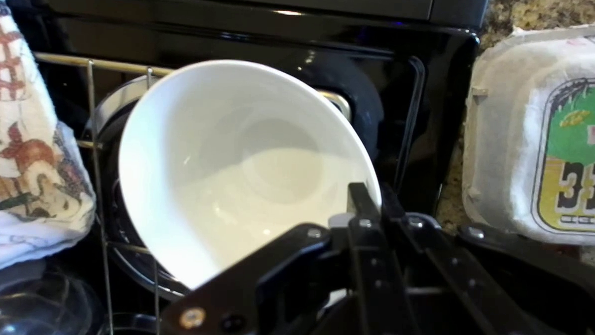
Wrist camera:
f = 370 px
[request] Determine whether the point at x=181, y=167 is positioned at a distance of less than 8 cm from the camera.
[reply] no
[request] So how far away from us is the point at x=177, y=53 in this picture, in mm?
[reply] 235
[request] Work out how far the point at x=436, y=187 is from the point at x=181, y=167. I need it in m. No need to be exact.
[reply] 0.16
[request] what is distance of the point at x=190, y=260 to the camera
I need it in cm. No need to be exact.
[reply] 20
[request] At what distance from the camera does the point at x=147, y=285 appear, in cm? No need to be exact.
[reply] 30
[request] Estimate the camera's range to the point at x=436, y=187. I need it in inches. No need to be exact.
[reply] 9
